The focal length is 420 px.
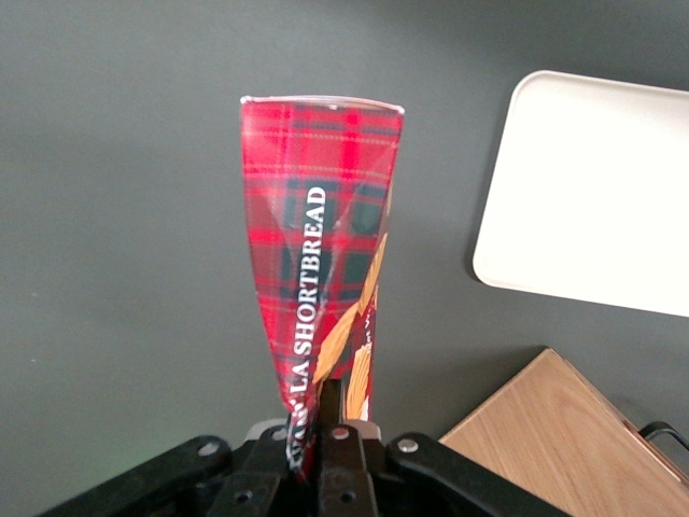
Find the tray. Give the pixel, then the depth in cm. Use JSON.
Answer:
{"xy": [593, 194], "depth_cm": 51.6}

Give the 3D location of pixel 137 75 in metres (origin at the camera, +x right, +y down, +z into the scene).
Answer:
(-0.261, -0.233, 0.514)

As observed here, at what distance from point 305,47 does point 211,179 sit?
0.200 m

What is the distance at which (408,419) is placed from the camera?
2.063ft

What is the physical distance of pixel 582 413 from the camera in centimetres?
46.2

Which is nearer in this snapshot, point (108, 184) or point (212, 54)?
point (212, 54)

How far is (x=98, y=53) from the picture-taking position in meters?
0.509

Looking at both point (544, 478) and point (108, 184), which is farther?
point (108, 184)

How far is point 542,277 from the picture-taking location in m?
0.551

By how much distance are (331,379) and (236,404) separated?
54.4 cm

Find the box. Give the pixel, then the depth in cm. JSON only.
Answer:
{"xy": [317, 243], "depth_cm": 9.9}

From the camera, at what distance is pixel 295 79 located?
0.504 metres

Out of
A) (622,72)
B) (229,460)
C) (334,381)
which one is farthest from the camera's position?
(622,72)

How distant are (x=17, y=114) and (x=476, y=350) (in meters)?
0.687

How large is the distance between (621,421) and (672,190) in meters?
0.289

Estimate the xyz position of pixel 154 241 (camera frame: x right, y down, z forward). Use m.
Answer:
(-0.267, -0.031, 0.575)

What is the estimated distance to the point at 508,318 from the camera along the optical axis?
574 mm

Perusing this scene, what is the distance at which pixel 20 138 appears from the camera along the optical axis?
0.545m

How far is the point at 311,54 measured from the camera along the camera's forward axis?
1.622 feet
